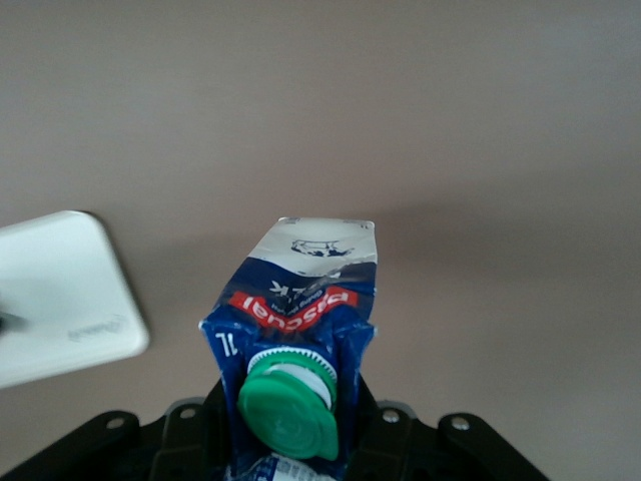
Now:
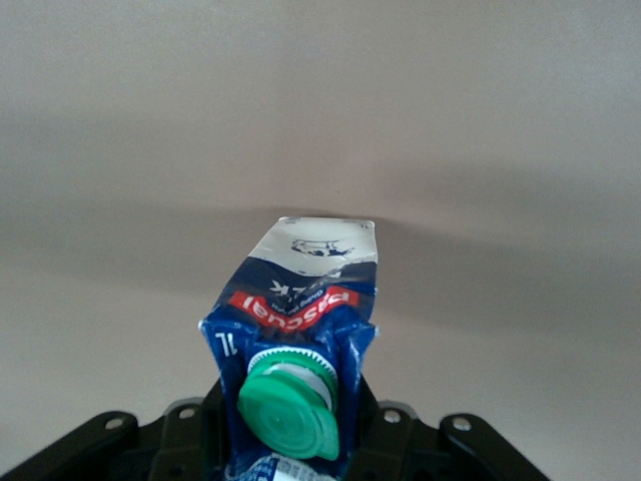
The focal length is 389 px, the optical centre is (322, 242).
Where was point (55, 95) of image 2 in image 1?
[261, 211]
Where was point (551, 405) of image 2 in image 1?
[629, 329]
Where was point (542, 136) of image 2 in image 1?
[561, 154]
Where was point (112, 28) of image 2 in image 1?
[293, 163]
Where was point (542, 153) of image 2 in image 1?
[564, 164]
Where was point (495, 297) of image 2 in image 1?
[563, 261]
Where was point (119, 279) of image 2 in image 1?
hidden
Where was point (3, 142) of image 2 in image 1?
[228, 249]
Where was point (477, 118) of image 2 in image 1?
[519, 155]
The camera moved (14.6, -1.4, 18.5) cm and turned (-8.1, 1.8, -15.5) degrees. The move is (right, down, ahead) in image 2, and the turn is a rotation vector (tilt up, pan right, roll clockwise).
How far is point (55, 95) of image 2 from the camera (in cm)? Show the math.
Same point in image 1: (261, 211)
Lens distortion: small
Corrected for the turn = (261, 211) rotated by (8.1, -1.8, 15.5) degrees = (265, 138)
Parallax in x = 265 - 55 = 210 px
Pixels from centre = 265 - 322 = -57 px
Depth = (focal length * move right - pixels from centre * move ahead) / parallax = (389 * 14.6 - (-57) * 18.5) / 210 = (5679.4 - (-1054.5)) / 210 = 6733.9 / 210 = 32.1 cm
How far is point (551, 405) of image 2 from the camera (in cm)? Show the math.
Same point in image 1: (629, 329)
Lens distortion: small
Corrected for the turn = (629, 329) rotated by (8.1, -1.8, 15.5) degrees = (575, 344)
Parallax in y = 344 - 405 = -61 px
Pixels from centre = 344 - 242 = 102 px
Depth = (focal length * move down - pixels from centre * move ahead) / parallax = (389 * (-1.4) - 102 * 18.5) / (-61) = (-544.6 - 1887) / (-61) = -2431.6 / (-61) = 39.9 cm
